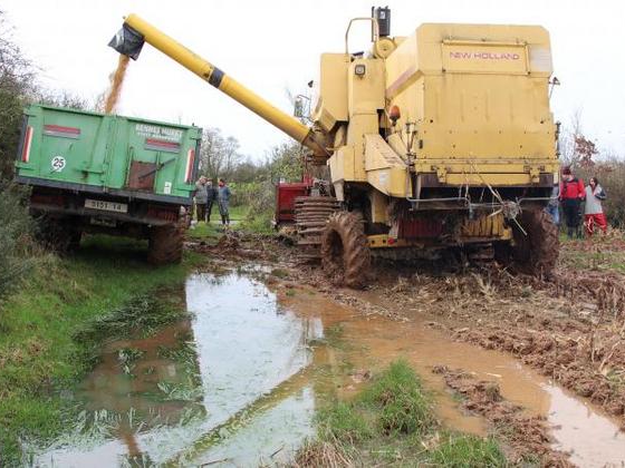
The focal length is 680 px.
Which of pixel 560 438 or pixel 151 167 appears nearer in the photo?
pixel 560 438

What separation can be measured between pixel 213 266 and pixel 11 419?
25.1ft

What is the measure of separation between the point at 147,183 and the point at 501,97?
16.0 feet

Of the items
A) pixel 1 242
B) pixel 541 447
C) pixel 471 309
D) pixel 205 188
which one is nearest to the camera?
pixel 541 447

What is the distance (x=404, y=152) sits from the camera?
334 inches

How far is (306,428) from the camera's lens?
13.7ft

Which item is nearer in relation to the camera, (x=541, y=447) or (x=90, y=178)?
(x=541, y=447)

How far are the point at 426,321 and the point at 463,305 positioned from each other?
2.31ft

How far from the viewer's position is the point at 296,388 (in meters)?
5.02

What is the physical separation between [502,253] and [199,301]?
4.48m

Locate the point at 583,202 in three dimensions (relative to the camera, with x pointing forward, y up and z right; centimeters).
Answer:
(1549, 73, 617)

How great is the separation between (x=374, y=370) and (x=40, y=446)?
2494mm

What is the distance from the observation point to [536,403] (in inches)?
175

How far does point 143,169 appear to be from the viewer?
378 inches

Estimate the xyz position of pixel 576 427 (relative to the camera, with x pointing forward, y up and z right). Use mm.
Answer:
(4000, -1139, 1553)

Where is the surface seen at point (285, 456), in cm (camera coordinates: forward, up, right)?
(372, -122, -15)

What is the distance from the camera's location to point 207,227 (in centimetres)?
1876

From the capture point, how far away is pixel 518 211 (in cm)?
817

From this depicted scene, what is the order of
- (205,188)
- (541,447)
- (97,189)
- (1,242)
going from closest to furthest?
(541,447), (1,242), (97,189), (205,188)

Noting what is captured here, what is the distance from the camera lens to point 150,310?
7.90 meters

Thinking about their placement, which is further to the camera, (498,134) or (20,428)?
(498,134)

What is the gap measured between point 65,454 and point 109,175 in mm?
6141

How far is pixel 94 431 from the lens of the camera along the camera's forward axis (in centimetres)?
416
